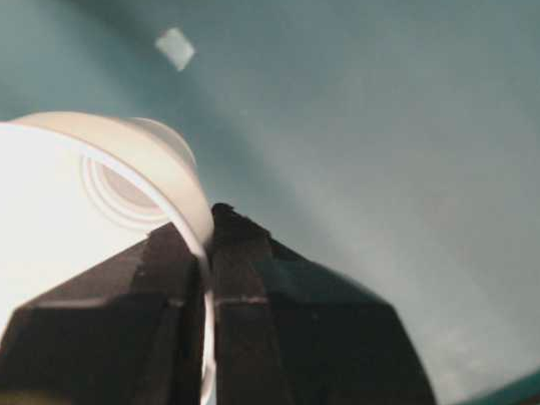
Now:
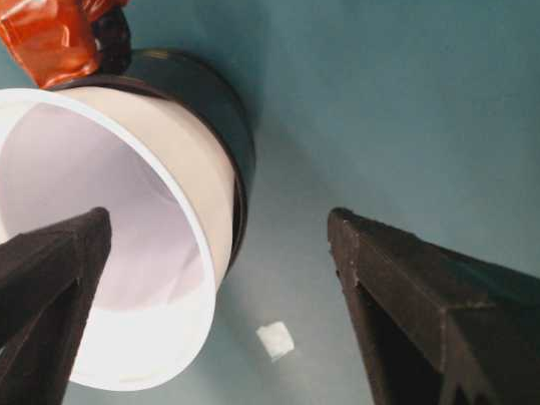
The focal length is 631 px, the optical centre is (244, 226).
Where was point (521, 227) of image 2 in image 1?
out of view
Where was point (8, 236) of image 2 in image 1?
out of view
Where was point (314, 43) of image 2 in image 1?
out of view
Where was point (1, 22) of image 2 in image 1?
out of view
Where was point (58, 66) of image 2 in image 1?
out of view
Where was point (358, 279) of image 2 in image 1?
on the gripper
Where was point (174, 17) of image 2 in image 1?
out of view
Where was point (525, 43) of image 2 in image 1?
out of view
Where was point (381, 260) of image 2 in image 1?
on the gripper
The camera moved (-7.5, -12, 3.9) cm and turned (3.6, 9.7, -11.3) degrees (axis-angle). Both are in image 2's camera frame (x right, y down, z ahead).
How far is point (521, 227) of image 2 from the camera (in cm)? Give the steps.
Match in image 1: out of view, so can't triangulate
Depth ≈ 23.5 cm
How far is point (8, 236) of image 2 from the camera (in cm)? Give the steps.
Match in image 1: out of view, so can't triangulate
Depth ≈ 17.6 cm
